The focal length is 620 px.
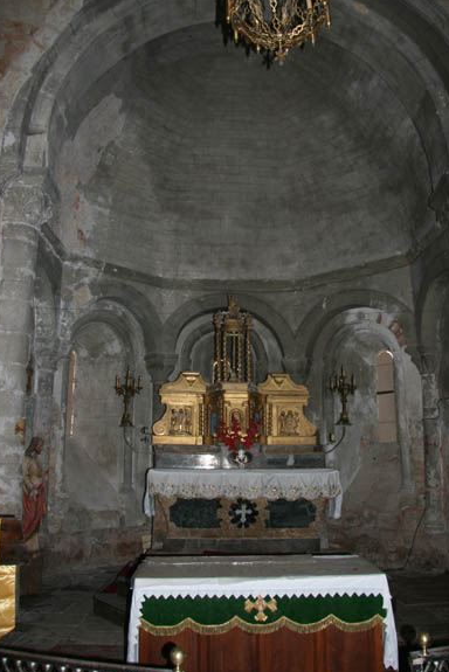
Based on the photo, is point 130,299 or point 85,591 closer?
point 85,591

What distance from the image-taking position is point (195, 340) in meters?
15.1

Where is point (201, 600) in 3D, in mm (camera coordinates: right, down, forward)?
(-178, 2077, 4985)

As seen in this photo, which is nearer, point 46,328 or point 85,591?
point 85,591

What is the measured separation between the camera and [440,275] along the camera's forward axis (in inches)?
460

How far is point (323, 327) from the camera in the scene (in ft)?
47.3

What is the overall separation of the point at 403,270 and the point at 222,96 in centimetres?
581

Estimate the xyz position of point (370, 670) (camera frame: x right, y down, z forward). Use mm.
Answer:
(1167, 2674, 5056)

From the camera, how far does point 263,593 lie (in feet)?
16.3

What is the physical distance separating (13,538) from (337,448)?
7675mm

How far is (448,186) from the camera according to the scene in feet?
32.4

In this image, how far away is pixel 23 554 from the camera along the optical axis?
9.41m

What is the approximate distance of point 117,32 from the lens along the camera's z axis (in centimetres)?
1076

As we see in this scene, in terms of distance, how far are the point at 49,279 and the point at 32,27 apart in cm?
440

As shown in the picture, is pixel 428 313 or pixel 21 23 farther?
pixel 428 313

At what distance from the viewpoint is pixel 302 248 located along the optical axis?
15.0 meters

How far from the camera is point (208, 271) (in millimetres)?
14934

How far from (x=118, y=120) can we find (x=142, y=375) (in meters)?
5.60

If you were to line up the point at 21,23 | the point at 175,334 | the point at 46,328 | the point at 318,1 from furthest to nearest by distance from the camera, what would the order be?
the point at 175,334 > the point at 46,328 > the point at 21,23 > the point at 318,1

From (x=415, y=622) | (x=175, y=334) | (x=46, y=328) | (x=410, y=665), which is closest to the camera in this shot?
(x=410, y=665)

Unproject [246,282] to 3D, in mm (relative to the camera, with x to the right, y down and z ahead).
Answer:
(526, -1307, 15015)

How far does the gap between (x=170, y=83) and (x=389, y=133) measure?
4.95 metres

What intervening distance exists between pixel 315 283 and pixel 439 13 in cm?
635
